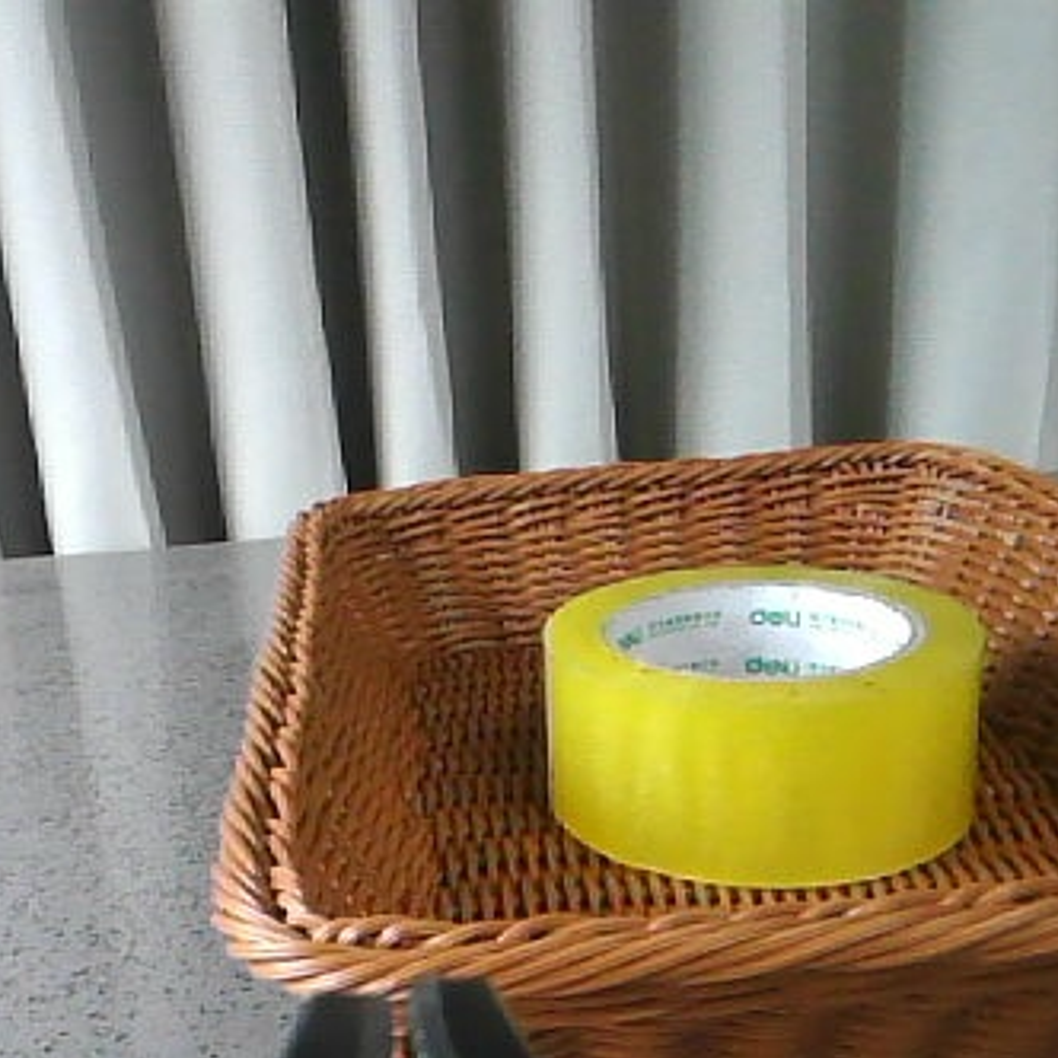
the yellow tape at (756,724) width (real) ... 10.5 centimeters.
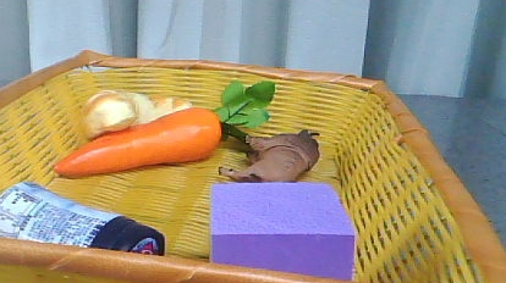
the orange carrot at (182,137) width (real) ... 3.2 centimeters.
